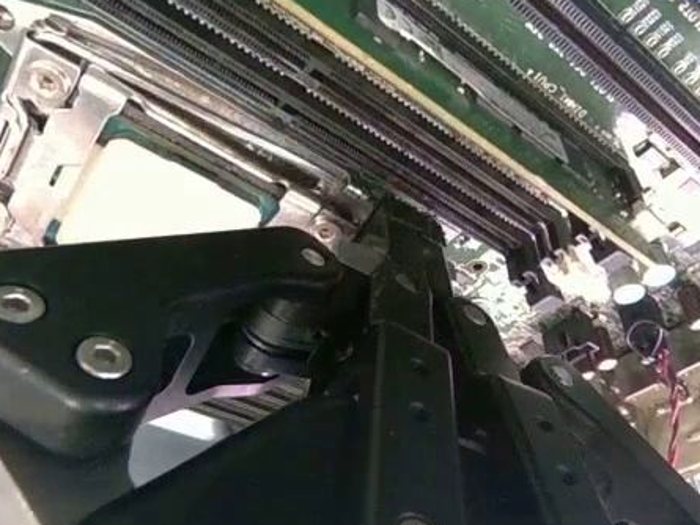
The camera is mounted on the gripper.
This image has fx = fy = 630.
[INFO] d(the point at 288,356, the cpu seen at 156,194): 57 mm.
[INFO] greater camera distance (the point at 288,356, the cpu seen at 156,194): The cpu seen at 156,194.
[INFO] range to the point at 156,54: 127 mm.
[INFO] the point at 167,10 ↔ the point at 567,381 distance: 105 mm.
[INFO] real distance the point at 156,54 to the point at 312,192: 47 mm.
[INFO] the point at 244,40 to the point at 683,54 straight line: 89 mm.
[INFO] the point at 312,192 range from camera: 154 mm.
